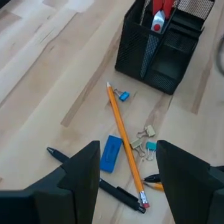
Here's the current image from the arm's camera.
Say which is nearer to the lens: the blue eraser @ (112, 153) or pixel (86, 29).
the blue eraser @ (112, 153)
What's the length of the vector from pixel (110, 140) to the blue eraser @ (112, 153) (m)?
0.018 m
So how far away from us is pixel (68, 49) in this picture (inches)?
13.9 in
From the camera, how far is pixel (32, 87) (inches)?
12.3 in
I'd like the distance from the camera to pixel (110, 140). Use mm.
278 mm
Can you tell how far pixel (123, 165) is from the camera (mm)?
268 mm
